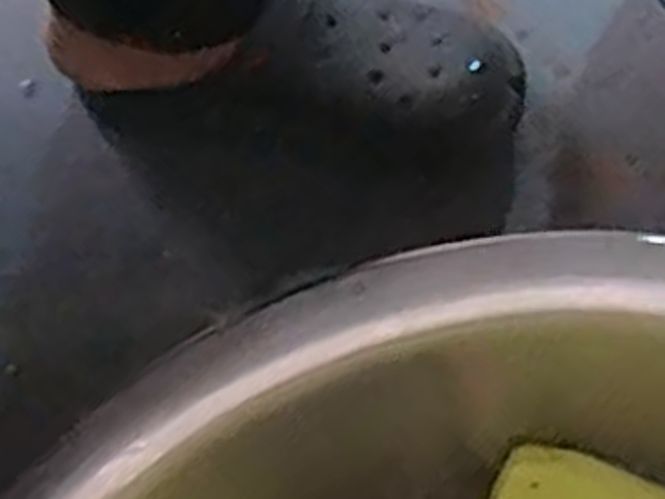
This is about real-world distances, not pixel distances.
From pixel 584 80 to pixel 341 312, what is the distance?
28.4 cm

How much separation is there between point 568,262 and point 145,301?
28.7 centimetres

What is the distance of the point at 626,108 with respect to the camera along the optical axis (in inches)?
24.08

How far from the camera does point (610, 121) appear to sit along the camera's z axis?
2.007 feet

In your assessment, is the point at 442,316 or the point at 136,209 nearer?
the point at 442,316

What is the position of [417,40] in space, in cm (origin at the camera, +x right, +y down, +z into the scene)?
(4.5, -10.8, 58.8)

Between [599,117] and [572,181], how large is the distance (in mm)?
41

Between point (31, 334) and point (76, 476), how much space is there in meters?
0.22

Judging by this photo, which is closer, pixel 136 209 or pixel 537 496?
pixel 537 496

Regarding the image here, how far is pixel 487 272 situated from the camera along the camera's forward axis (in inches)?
15.89

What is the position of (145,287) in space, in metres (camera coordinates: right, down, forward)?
(-0.097, 0.020, 0.624)

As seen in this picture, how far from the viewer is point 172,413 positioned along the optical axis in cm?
41.2

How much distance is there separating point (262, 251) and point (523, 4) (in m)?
0.22

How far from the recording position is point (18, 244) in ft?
2.06

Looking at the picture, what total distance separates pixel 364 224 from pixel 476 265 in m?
0.21

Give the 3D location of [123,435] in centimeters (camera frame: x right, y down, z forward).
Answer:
(-7.2, 6.5, 41.2)

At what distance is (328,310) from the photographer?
40.6cm

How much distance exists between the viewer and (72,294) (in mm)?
623

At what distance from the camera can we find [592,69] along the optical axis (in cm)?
62.6

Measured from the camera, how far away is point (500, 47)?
1.916ft
